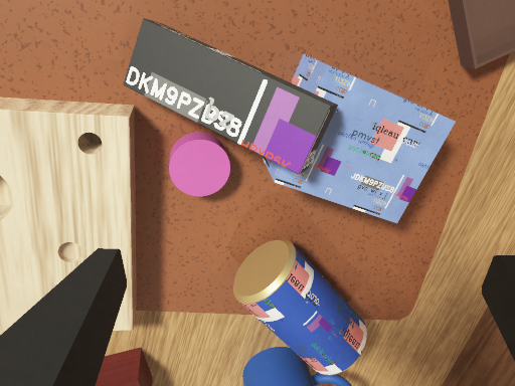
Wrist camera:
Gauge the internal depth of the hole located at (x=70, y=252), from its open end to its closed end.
Approximately 0.005 metres.
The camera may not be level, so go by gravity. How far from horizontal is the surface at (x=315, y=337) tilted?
Approximately 1 deg.
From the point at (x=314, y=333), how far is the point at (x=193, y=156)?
Approximately 0.176 metres.
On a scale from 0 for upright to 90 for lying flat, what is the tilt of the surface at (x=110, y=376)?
Approximately 0 deg.
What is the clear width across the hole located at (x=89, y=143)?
Approximately 0.016 metres.
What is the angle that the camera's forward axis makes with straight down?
Approximately 26 deg.
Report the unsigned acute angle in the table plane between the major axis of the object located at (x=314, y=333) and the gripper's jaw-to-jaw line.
Approximately 51 deg.
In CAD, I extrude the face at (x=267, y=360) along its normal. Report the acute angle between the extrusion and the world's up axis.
Approximately 90 deg.
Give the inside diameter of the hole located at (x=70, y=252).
Approximately 0.018 metres.
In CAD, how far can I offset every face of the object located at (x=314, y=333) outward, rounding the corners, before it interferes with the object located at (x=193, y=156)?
Approximately 0.072 metres.
